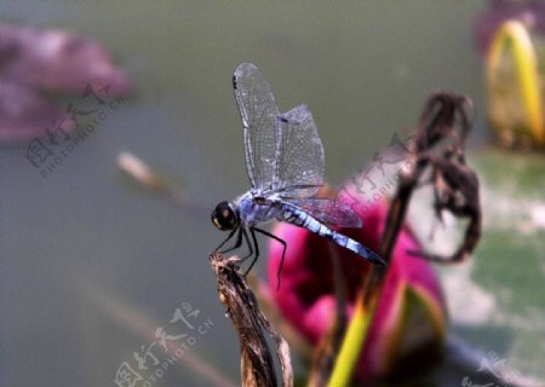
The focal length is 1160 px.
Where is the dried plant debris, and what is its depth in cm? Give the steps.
Position in the image: (445, 169)
Edge pixels: (437, 92), (452, 261)
Apparent size = sqrt((452 - 437)^2 + (261 - 92)^2) = 170 px
True size: about 5.4 cm
Depth = focal length * true size / apparent size = 1160 * 5.4 / 170 = 36.8 cm
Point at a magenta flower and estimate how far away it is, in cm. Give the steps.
Position in the image: (395, 307)
Edge pixels: (270, 244), (443, 340)
Apparent size = sqrt((443 - 270)^2 + (340 - 244)^2) = 198 px
True size: about 6.9 cm
Depth = focal length * true size / apparent size = 1160 * 6.9 / 198 = 40.4 cm
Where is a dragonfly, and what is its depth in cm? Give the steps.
Position in the image: (280, 174)
Edge pixels: (244, 63), (280, 271)
Apparent size = sqrt((280 - 244)^2 + (271 - 63)^2) = 211 px
True size: about 6.1 cm
Depth = focal length * true size / apparent size = 1160 * 6.1 / 211 = 33.5 cm
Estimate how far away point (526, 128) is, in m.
0.585
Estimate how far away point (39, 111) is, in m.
0.547
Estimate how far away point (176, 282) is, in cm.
46.7
